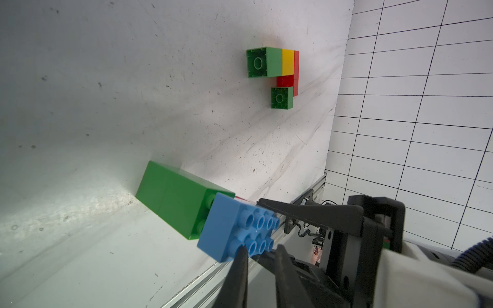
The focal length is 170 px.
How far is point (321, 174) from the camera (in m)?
0.708
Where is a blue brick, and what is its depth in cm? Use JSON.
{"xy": [240, 223], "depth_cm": 10.1}
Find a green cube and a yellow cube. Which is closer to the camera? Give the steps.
Green cube: pixel (281, 94), depth ≈ 27.8 cm
Yellow cube: pixel (288, 54), depth ≈ 24.8 cm
Compare the depths: 24.8 < 27.8
Answer: yellow cube
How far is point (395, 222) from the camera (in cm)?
12.4
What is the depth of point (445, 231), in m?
0.559
